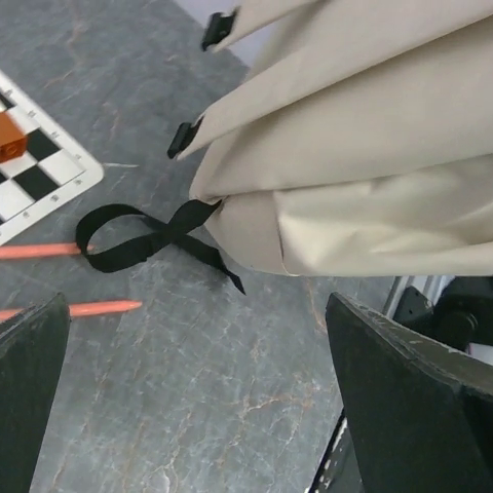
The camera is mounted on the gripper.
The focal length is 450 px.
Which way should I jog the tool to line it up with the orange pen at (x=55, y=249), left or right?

left

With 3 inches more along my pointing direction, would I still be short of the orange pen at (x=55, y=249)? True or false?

True.

